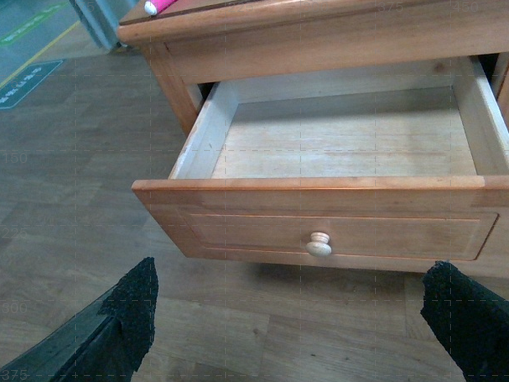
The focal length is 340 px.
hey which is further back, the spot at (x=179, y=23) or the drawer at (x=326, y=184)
the spot at (x=179, y=23)
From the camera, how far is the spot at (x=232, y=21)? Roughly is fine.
0.35 meters
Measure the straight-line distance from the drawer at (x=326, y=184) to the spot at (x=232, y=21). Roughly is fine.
0.20 meters
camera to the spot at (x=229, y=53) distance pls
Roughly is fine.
0.39 meters
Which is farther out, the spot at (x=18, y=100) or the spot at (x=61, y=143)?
the spot at (x=18, y=100)
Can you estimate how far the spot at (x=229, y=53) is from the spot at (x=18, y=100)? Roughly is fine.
1.69 meters
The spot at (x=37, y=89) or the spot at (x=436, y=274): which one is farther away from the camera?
the spot at (x=37, y=89)
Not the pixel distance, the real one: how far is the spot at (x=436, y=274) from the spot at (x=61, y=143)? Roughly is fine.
1.40 meters
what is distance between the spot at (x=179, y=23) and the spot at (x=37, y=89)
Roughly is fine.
1.67 meters
